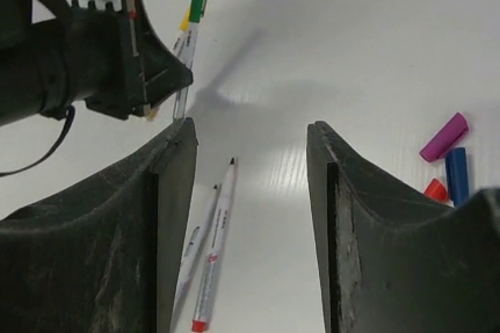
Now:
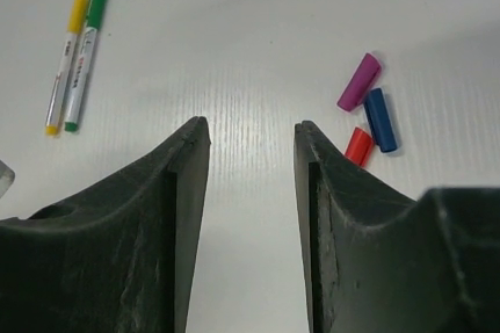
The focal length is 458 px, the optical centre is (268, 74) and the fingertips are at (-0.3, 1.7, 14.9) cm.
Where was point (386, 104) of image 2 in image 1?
[467, 164]
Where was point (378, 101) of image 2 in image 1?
[460, 160]
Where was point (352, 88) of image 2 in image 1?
[436, 142]
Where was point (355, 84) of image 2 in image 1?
[440, 138]
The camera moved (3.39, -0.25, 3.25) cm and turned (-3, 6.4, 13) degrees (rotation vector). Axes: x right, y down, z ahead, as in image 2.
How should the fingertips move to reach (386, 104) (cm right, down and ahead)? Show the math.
In image 1: (467, 164)
Lens distortion: small
Without the rotation = (467, 164) rotated by (3, -6.4, -13) degrees = (420, 97)
Parallax in x = 420 − 386 = 34 px
Pixels from centre = 420 − 268 = 152 px
Depth = (focal length × move right − pixels from centre × move ahead) ÷ parallax = (458 × 3.39 − 152 × 3.25) ÷ 34 = (1552.62 − 494) ÷ 34 = 1058.62 ÷ 34 = 31.1 cm
Right of the camera = (x − centre x) × depth ÷ focal length = (386 − 268) × 31.1 ÷ 458 = 8.0 cm
Down from the camera = (y − centre y) × depth ÷ focal length = (104 − 74) × 31.1 ÷ 458 = 2.0 cm
From the fingertips = (right, down, depth) − fingertips = (8.0, 2.0, 31.1) − (-0.3, 1.7, 14.9) = (8.3, 0.3, 16.2) cm
Would the fingertips close on that exact spot? no
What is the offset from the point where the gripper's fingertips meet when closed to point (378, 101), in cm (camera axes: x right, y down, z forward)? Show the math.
In image 1: (460, 160)
Lens distortion: small
Without the rotation = (460, 160) rotated by (3, -6.4, -13) degrees = (413, 95)
Parallax in x = 413 − 378 = 35 px
Pixels from centre = 413 − 268 = 145 px
Depth = (focal length × move right − pixels from centre × move ahead) ÷ parallax = (458 × 3.39 − 145 × 3.25) ÷ 35 = (1552.62 − 471.25) ÷ 35 = 1081.37 ÷ 35 = 30.9 cm
Right of the camera = (x − centre x) × depth ÷ focal length = (378 − 268) × 30.9 ÷ 458 = 7.4 cm
Down from the camera = (y − centre y) × depth ÷ focal length = (101 − 74) × 30.9 ÷ 458 = 1.8 cm
From the fingertips = (right, down, depth) − fingertips = (7.4, 1.8, 30.9) − (-0.3, 1.7, 14.9) = (7.7, 0.1, 16.0) cm
Would the fingertips close on that exact spot? no
